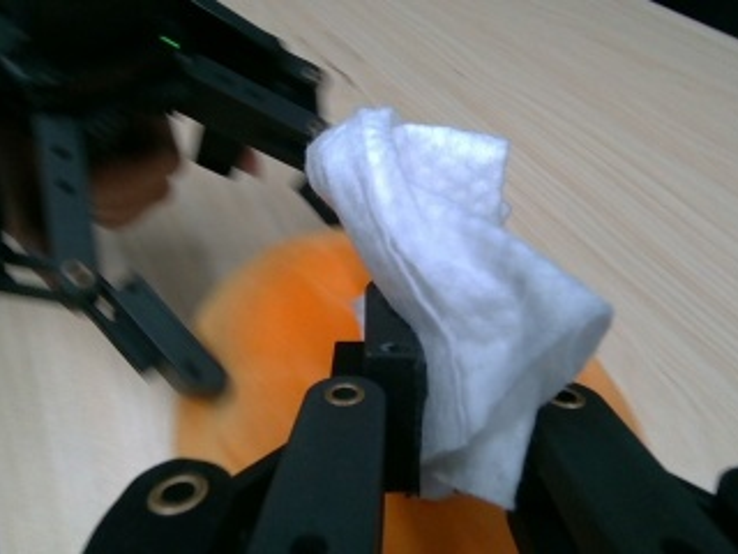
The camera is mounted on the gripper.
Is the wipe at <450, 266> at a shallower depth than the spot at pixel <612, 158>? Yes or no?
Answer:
yes
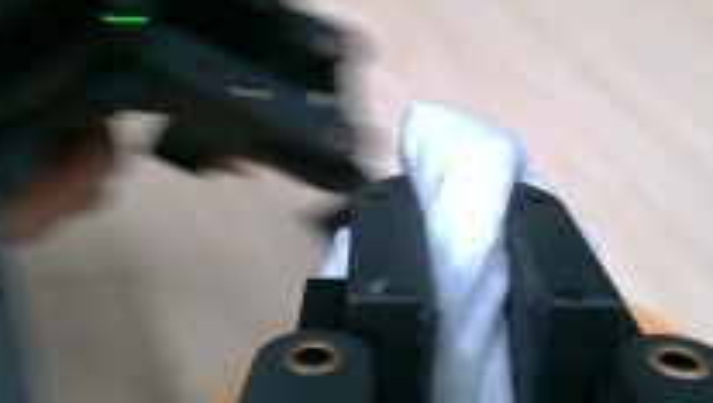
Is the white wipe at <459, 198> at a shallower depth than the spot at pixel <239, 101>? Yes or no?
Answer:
yes
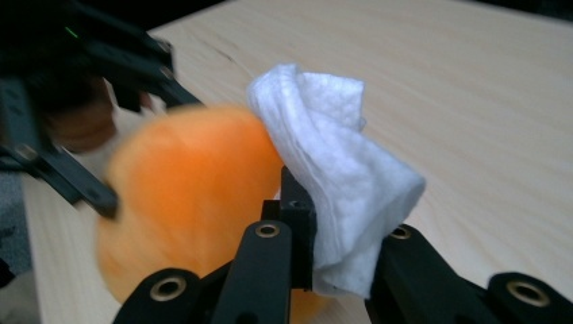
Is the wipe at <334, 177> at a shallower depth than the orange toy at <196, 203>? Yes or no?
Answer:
yes
